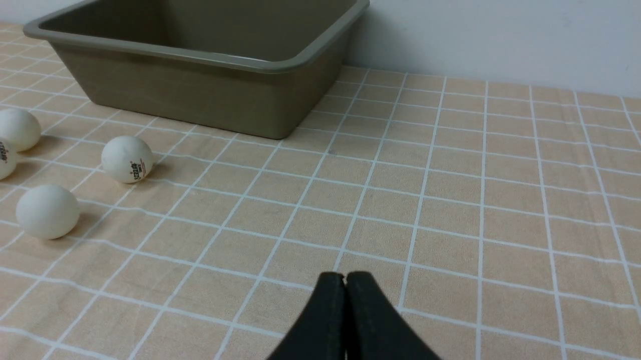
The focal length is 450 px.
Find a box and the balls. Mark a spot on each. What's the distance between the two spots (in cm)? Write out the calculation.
Box: pixel (200, 94), depth ≈ 42.9 cm
Balls: pixel (48, 211), depth ≈ 32.0 cm
Gap in the image plane ≈ 12.9 cm
Depth gap = 42.9 - 32.0 = 10.9 cm
Straight-line distance = √(gap in the image plane² + depth gap²) = √(12.9² + 10.9²) = 16.9 cm
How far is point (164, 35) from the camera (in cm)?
61.2
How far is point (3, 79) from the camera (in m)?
0.565
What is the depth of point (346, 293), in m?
0.101
